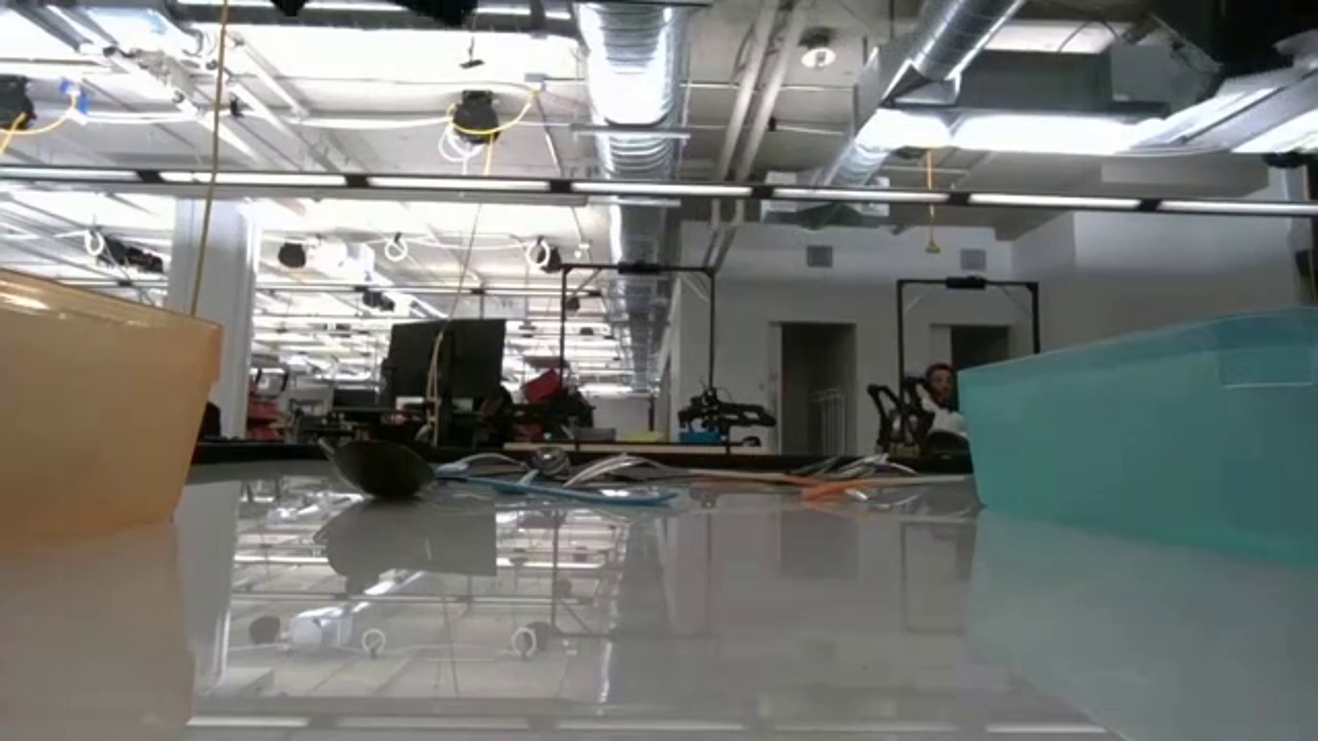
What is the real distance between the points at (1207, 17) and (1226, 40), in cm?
1.1
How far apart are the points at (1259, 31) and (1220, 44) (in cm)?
1.3
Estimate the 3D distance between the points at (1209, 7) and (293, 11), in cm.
46.7
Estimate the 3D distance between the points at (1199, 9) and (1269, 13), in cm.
1.8
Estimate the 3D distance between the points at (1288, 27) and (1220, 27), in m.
0.022
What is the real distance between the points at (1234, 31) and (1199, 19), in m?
0.010
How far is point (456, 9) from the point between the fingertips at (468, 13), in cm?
0.9
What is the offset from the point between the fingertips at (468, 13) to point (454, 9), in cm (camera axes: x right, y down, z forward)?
-0.9, -0.3, 0.1
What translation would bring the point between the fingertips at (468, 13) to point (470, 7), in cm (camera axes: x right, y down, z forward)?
0.4, 0.2, -1.1
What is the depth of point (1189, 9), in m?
0.187
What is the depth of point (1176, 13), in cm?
19.2
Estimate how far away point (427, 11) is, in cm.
41.0
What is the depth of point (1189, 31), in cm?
19.1
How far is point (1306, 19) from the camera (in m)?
0.183
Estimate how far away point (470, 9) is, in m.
0.407
